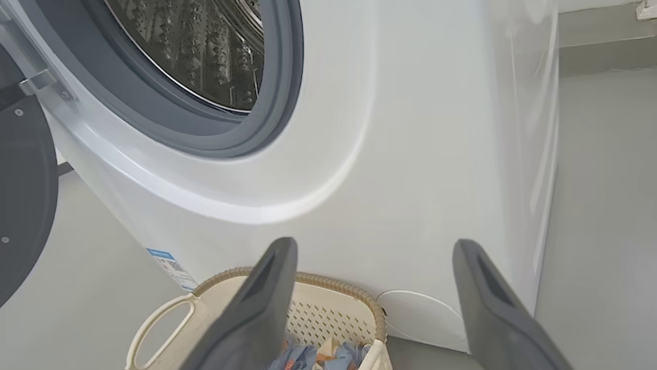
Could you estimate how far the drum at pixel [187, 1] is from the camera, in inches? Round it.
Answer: 28 in from the camera.
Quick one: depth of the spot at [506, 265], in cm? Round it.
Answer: Its depth is about 33 cm.
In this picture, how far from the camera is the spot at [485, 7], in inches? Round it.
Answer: It's roughly 9 in from the lens.
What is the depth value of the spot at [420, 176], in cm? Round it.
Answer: Somewhere near 31 cm.
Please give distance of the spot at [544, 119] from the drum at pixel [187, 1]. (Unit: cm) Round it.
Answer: Approximately 59 cm.
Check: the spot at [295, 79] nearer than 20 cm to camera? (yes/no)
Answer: no
